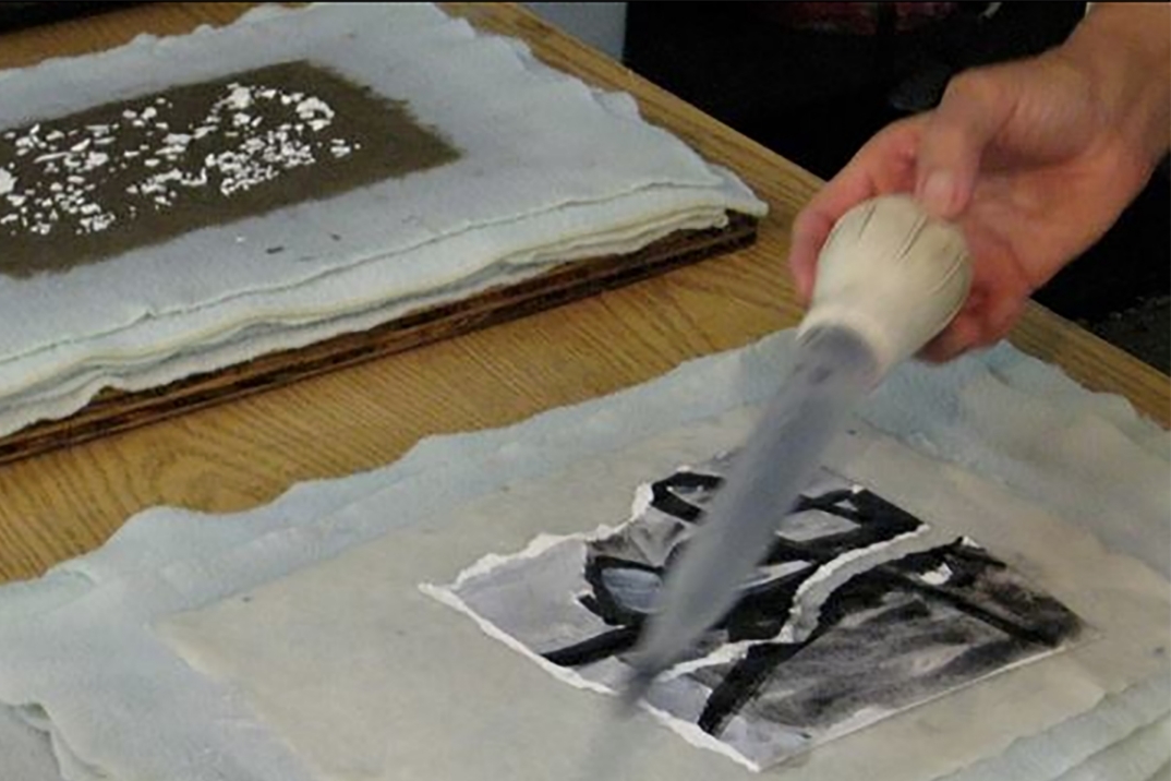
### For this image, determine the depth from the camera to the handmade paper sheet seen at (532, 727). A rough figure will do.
1.2 m

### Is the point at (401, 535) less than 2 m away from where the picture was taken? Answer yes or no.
yes

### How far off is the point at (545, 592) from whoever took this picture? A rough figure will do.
1.3 m

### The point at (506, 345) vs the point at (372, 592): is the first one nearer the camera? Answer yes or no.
no

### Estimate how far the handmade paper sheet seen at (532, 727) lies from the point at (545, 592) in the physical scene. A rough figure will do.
0.1 m

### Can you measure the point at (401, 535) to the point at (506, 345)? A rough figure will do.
0.2 m

